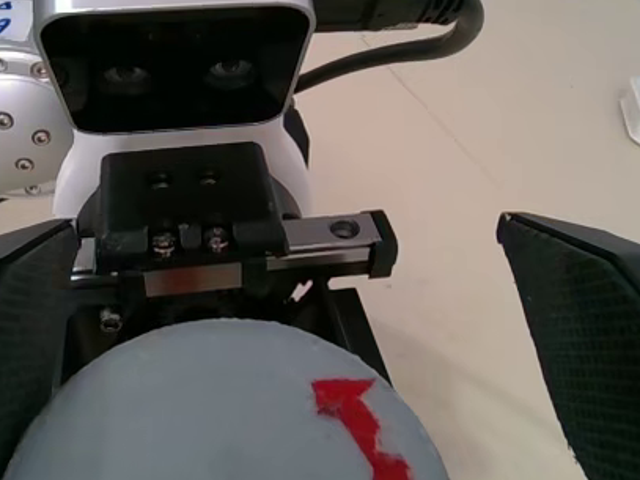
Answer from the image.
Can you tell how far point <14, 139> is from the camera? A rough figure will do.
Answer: Point <14, 139> sits about 17 cm away.
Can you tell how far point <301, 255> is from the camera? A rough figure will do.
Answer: Point <301, 255> sits about 12 cm away.
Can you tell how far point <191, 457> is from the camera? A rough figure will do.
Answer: Point <191, 457> sits about 7 cm away.
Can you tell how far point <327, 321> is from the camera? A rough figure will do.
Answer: Point <327, 321> sits about 13 cm away.
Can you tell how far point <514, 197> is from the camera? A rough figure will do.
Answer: Point <514, 197> sits about 43 cm away.
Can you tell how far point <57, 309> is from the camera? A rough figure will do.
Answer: Point <57, 309> sits about 9 cm away.
